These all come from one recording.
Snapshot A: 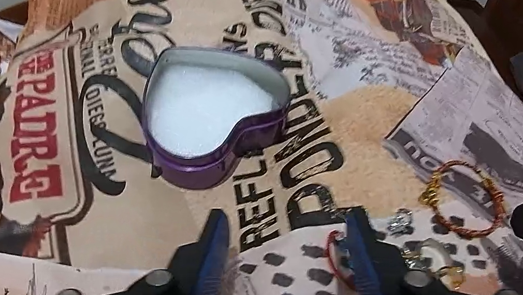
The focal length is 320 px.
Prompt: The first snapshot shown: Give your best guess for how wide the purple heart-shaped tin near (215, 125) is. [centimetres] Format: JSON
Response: {"estimate_cm": 9.5}

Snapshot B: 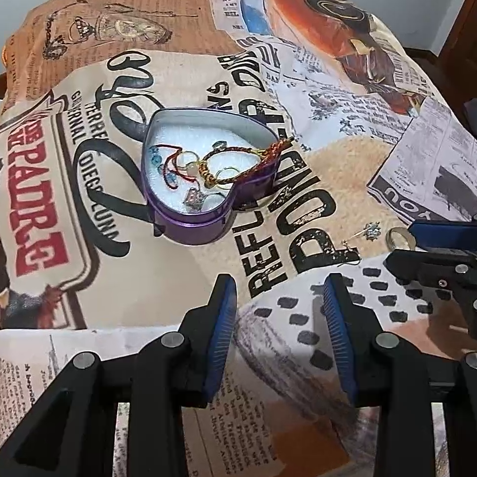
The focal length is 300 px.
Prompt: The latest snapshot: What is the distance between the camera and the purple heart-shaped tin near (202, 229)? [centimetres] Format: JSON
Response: {"estimate_cm": 18.1}

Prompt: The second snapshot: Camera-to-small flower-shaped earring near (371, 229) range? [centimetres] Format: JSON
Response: {"estimate_cm": 18.3}

